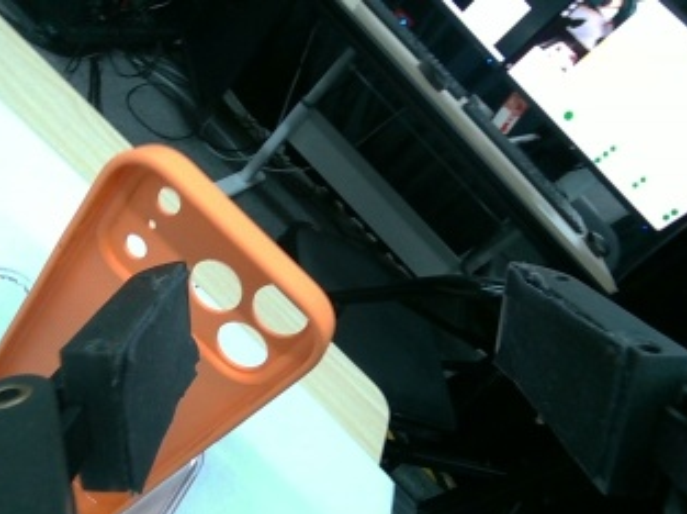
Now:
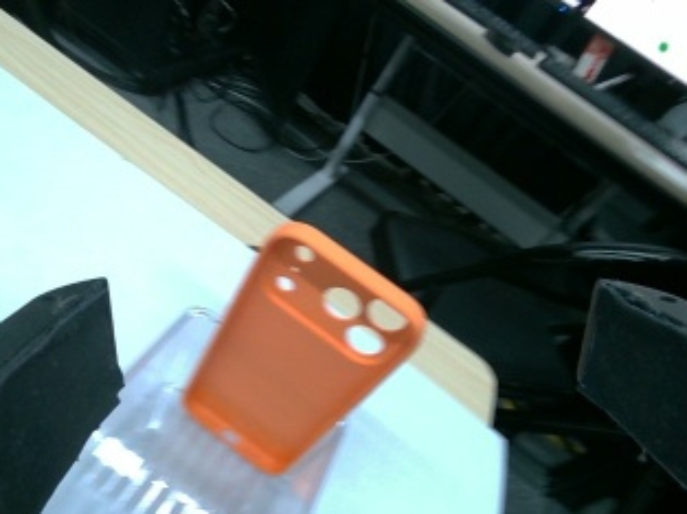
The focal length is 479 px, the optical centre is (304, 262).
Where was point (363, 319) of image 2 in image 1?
[244, 314]
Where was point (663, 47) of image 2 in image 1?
[569, 115]
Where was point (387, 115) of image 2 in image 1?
[313, 128]
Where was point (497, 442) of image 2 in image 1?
[389, 485]
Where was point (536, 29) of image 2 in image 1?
[464, 75]
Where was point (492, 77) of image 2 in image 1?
[422, 106]
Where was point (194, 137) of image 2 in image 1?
[104, 109]
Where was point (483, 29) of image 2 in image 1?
[419, 61]
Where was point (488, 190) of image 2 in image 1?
[399, 220]
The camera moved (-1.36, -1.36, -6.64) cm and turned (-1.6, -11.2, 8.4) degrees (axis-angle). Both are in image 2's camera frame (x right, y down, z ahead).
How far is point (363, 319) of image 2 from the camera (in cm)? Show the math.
In image 1: (244, 314)
Lens distortion: small
With the camera's turn undone = (244, 314) rotated by (1.6, 11.2, -8.4) degrees = (345, 302)
Disparity in x = 345 − 363 = -18 px
Pixels from centre = 345 − 304 = 41 px
Depth = (focal length × move right − pixels from centre × move ahead) / disparity = (479 × (-1.36) − 41 × (-6.64)) / (-18) = (-651.44 − (-272.24)) / (-18) = -379.2 / (-18) = 21.1 cm
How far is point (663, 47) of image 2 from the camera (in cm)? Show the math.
In image 1: (569, 115)
Lens distortion: small
With the camera's turn undone = (569, 115) rotated by (1.6, 11.2, -8.4) degrees = (681, 28)
Disparity in y = 28 − 47 = -19 px
Pixels from centre = 28 − 262 = -234 px
Depth = (focal length × move down − pixels from centre × move ahead) / disparity = (479 × (-1.36) − (-234) × (-6.64)) / (-19) = (-651.44 − 1553.76) / (-19) = -2205.2 / (-19) = 116.1 cm
